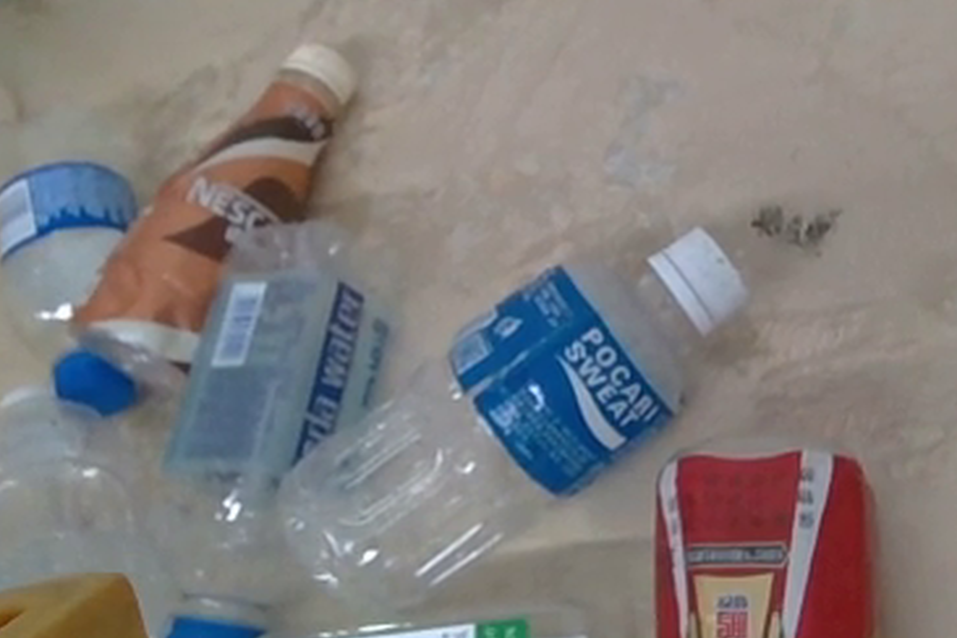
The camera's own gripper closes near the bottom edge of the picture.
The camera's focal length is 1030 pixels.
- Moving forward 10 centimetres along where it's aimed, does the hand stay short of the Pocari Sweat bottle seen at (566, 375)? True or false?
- true
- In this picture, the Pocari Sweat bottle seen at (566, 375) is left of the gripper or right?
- left
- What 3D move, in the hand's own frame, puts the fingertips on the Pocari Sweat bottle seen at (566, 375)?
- 1.4 centimetres to the left / 9.7 centimetres down / 18.8 centimetres forward
